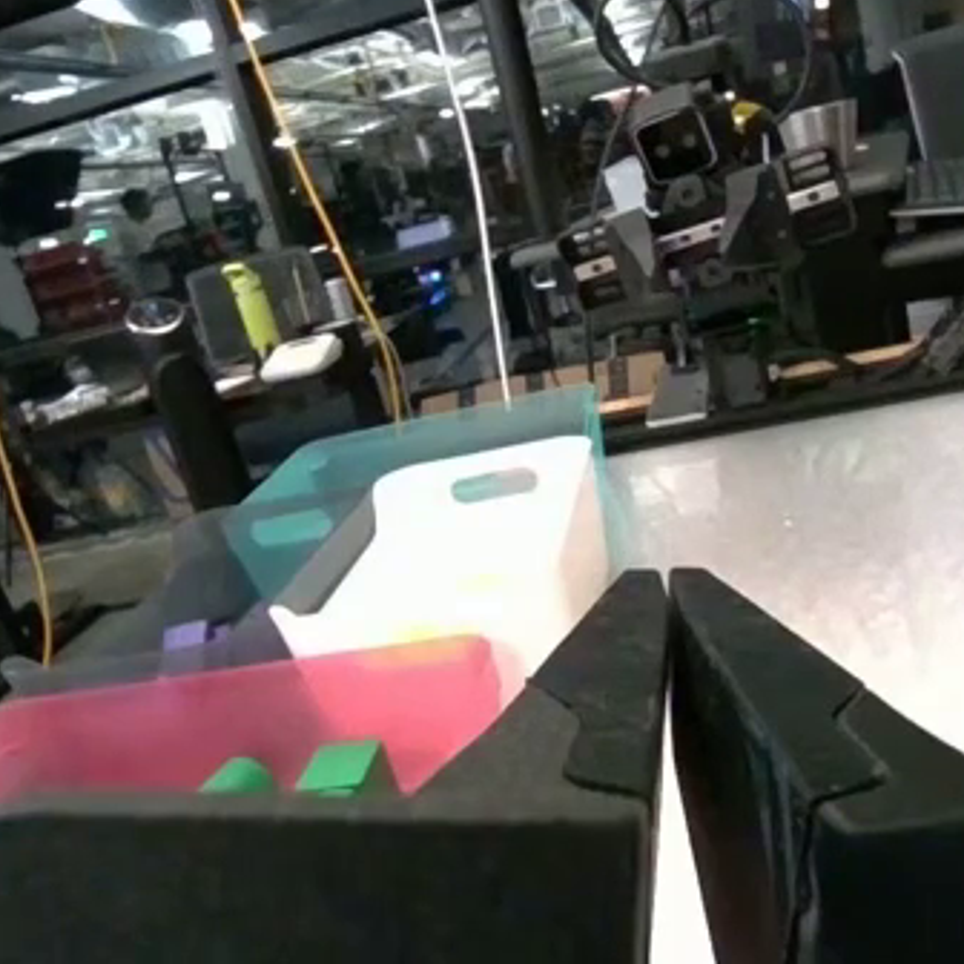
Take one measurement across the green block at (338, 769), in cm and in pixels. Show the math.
Real size ~ 3.4 cm
Edge pixels: (304, 772), (387, 766)
Size in the image = sqrt((387 - 304)**2 + (772 - 766)**2) = 83 px
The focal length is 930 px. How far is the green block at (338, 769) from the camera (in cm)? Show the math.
Distance = focal length * real size / size in the image = 930 * 3.4 / 83 = 38.1 cm
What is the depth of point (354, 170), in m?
3.409
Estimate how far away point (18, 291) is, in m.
3.214
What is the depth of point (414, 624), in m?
0.394
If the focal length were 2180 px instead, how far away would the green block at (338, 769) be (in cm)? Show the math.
Distance = focal length * real size / size in the image = 2180 * 3.4 / 83 = 89.3 cm
